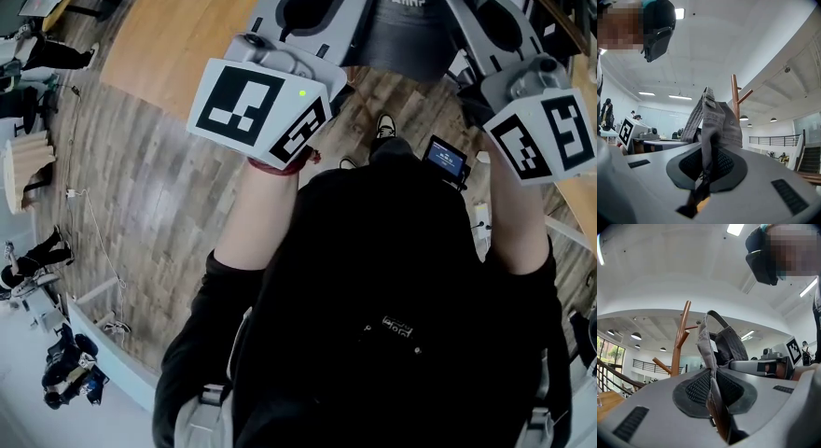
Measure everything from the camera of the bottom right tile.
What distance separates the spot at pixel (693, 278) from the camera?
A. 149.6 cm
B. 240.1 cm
A
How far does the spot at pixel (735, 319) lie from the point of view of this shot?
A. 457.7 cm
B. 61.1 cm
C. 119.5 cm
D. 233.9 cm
C
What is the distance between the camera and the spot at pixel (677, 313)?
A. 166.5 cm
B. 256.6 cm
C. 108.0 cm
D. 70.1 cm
C
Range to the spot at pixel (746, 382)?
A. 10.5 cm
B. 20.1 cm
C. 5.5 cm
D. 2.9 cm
C
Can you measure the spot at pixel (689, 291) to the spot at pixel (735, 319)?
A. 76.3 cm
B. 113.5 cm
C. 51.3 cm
B
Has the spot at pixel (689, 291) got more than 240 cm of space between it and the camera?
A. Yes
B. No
B
